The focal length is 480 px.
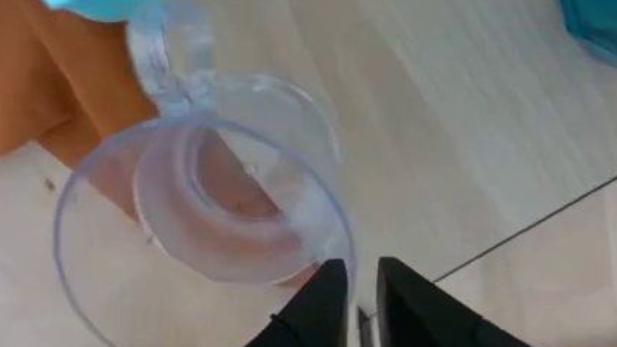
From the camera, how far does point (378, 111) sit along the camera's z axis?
22.1cm

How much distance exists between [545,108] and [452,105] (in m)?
0.04

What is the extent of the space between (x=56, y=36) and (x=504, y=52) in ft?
0.60

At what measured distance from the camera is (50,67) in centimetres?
20.6

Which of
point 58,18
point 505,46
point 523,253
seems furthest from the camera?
point 523,253

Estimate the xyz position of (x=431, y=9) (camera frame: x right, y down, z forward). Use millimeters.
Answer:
(53, -70, 205)

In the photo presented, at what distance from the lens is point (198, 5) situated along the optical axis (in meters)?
0.21

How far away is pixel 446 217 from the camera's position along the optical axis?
0.24 m

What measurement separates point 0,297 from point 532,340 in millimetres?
304

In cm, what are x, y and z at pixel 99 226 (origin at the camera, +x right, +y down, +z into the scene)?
(-11.1, 2.8, 25.1)

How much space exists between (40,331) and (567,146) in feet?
1.00

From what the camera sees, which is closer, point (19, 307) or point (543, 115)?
point (543, 115)

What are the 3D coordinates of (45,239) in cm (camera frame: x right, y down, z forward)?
(-14.3, 3.6, 25.6)

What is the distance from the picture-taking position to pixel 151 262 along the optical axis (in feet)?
0.84

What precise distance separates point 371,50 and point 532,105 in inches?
3.08

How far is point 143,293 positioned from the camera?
26.4 centimetres

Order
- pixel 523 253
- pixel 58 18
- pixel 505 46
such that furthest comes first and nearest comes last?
pixel 523 253 > pixel 505 46 > pixel 58 18

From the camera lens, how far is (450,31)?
0.21 m

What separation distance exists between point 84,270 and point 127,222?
1.65 inches

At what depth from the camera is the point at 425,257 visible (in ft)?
0.81

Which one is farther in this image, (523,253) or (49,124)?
(523,253)

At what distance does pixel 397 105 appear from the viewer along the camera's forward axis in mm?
220
